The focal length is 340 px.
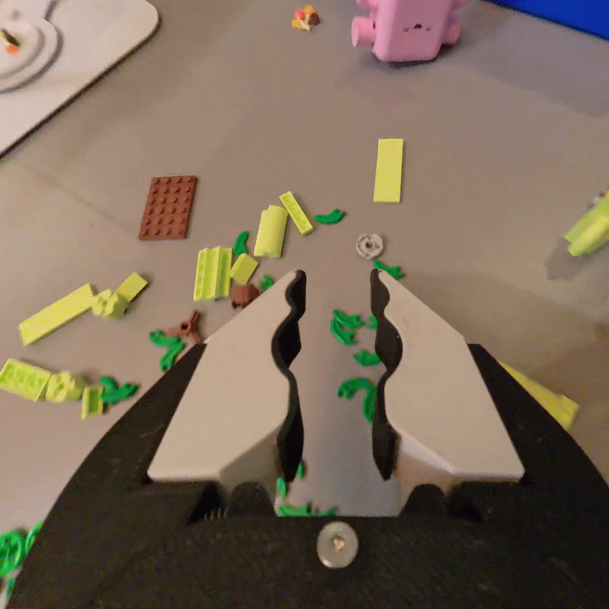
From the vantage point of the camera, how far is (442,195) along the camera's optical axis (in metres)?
0.21

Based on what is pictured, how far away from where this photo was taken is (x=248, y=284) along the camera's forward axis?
0.21m

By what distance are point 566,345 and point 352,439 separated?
0.12 m

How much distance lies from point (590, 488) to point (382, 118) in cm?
24.3

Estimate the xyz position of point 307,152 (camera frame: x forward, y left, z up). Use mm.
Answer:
(240, -5, 105)

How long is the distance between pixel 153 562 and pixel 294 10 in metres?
0.37

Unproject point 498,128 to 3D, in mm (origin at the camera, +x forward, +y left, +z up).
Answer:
(214, -129, 116)

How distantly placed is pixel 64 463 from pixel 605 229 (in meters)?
0.31

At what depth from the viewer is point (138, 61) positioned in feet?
1.01

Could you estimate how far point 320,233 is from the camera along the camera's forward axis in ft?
0.71

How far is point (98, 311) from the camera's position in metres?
0.22

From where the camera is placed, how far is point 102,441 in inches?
2.89

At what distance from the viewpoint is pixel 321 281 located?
0.21 metres

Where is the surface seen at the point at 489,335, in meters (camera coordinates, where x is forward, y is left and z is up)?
(0.174, -0.101, -0.017)

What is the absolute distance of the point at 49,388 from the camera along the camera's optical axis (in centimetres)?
21.0

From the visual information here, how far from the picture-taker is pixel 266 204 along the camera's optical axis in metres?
0.23

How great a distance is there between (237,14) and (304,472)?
35.8cm
